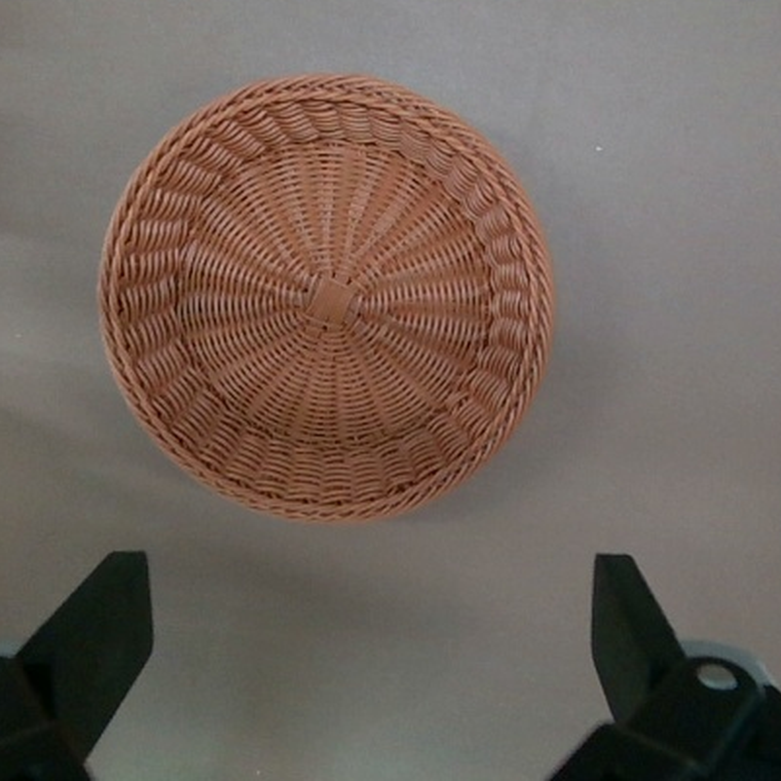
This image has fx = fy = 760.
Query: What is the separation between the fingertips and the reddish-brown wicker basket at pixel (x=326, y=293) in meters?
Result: Right now, the reddish-brown wicker basket is 0.377 m from the gripper tips.
